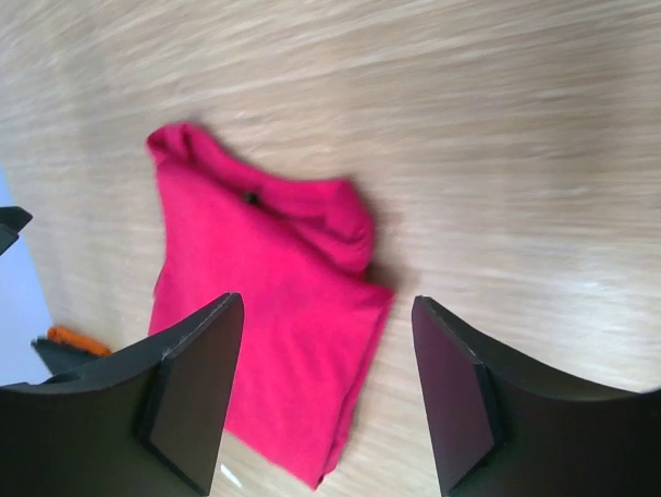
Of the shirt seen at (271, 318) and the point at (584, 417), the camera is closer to the point at (584, 417).
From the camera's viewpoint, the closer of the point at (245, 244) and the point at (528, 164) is the point at (528, 164).
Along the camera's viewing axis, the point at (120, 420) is 7 centimeters out.
